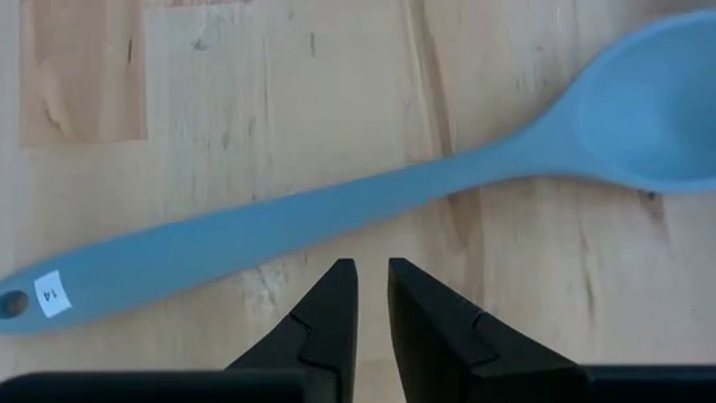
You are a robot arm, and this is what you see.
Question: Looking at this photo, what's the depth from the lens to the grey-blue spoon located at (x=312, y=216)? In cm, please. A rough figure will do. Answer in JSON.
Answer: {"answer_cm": 14}

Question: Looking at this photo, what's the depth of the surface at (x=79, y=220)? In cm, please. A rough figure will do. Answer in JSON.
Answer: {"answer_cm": 14}

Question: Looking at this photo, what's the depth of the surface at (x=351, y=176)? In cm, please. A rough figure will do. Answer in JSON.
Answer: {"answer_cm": 15}

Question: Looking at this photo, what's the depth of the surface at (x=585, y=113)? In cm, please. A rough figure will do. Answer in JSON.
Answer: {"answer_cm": 14}

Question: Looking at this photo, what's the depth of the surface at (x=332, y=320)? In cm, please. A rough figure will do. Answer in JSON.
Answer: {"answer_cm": 7}

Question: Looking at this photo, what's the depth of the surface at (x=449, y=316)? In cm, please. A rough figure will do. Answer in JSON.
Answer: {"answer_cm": 8}

